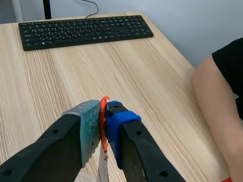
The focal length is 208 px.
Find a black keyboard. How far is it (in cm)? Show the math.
Location: (86, 30)
Edges: (21, 37), (148, 26)
Size in pixels = √((148 - 21)² + (37 - 26)²) = 127 px
True size ≈ 40.6 cm
Distance from the camera = focal length × true size / size in pixels = 208 × 40.6 / 127 = 66.5 cm
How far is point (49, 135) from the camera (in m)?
0.085
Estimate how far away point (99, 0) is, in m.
0.812
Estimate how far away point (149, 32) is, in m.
0.697
